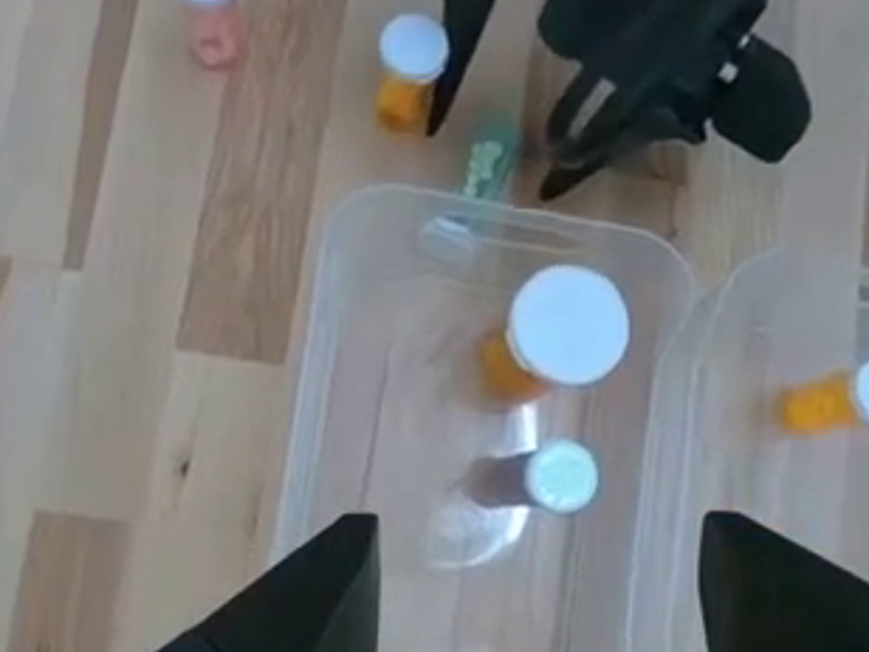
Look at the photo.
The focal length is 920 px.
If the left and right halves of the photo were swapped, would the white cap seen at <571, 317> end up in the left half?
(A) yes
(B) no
(A)
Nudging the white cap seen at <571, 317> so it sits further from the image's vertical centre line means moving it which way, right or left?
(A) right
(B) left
(A)
